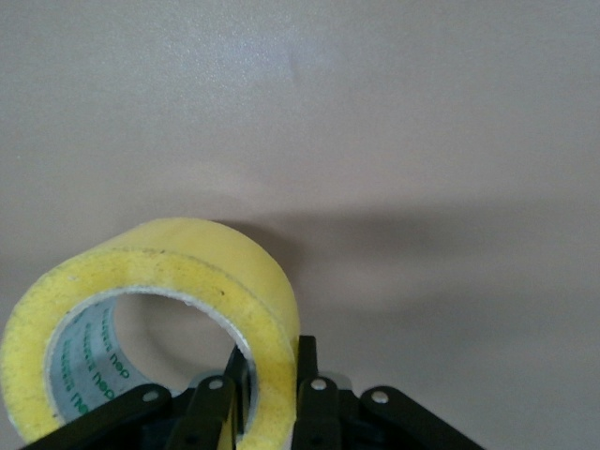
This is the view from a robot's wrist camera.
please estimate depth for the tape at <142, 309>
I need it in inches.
Around 8.5 in.
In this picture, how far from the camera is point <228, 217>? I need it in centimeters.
Around 20.6 cm.
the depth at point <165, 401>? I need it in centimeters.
Around 10.9 cm.
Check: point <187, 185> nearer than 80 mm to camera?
No.
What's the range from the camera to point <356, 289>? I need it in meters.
Around 0.213 m.
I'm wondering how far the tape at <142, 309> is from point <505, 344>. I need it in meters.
Around 0.219 m.
